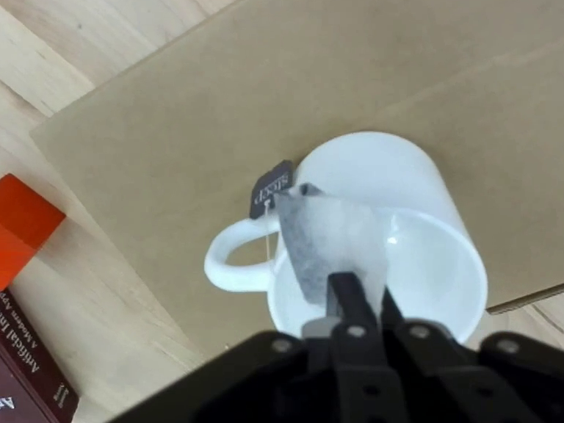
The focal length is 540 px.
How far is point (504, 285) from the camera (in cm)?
29.6
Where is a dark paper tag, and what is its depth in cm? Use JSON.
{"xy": [272, 178], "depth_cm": 26.0}
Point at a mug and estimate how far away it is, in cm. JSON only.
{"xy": [370, 167], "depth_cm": 21.1}
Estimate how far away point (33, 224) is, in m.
0.380
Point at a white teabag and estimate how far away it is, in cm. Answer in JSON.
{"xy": [331, 226], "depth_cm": 17.5}
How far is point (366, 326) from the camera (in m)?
0.131
